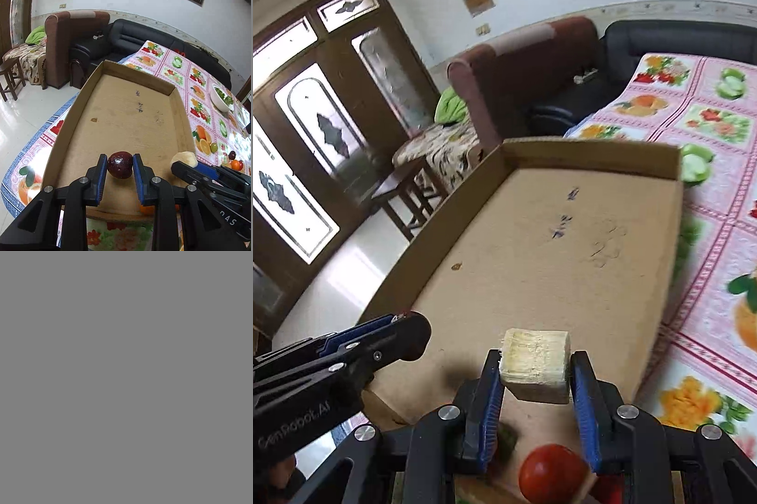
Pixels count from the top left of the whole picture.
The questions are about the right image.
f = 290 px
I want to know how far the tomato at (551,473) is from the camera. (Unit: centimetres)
It's about 11.3 centimetres away.
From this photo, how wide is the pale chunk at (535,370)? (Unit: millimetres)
Approximately 27 millimetres.
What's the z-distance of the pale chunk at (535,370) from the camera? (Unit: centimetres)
10.8 centimetres from the camera.
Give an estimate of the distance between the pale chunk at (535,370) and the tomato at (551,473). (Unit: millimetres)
Estimated: 56 millimetres.
